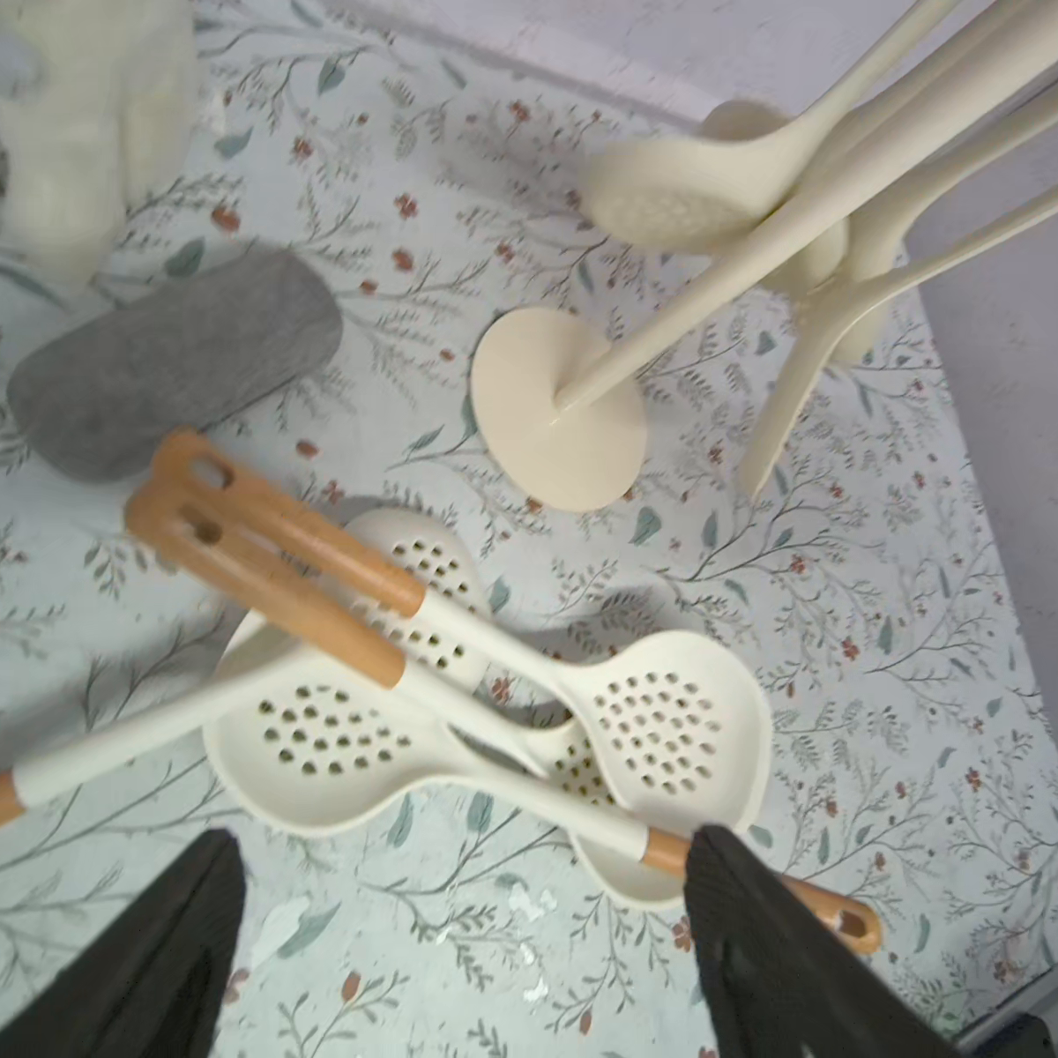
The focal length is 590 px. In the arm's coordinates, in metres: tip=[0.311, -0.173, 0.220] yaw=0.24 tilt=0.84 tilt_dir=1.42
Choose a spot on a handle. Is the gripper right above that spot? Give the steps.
Handle: at (189, 460)
Spot straight below the gripper: (305, 763)
Offset right in the picture ≈ -0.060 m
Offset up in the picture ≈ 0.105 m
Picture right, in the arm's axes = (cos(yaw), sin(yaw)) = (cos(0.24), sin(0.24)) = (0.971, 0.238)
Picture up, in the arm's axes = (-sin(yaw), cos(yaw)) = (-0.238, 0.971)
Move = offset right × picture right + offset up × picture up = -0.060 × (0.971, 0.238) + 0.105 × (-0.238, 0.971) = (-0.083, 0.088) m
New position = tip + move = (0.311, -0.173) + (-0.083, 0.088) = (0.228, -0.085) m
Distance to move = √((-0.083)² + 0.088²) = 0.121 m
Lined up (within 0.02 m)? 0.121 ≥ 0.02, so no
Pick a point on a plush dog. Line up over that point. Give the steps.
Plush dog: at (77, 75)
Spot straight below the gripper: (305, 763)
Offset right in the picture ≈ -0.119 m
Offset up in the picture ≈ 0.250 m
Picture right, in the arm's axes = (cos(yaw), sin(yaw)) = (cos(0.24), sin(0.24)) = (0.971, 0.238)
Picture up, in the arm's axes = (-sin(yaw), cos(yaw)) = (-0.238, 0.971)
Move = offset right × picture right + offset up × picture up = -0.119 × (0.971, 0.238) + 0.250 × (-0.238, 0.971) = (-0.175, 0.214) m
New position = tip + move = (0.311, -0.173) + (-0.175, 0.214) = (0.136, 0.041) m
Distance to move = √((-0.175)² + 0.214²) = 0.276 m
Lined up already (within 0.02 m)? 0.276 ≥ 0.02, so no
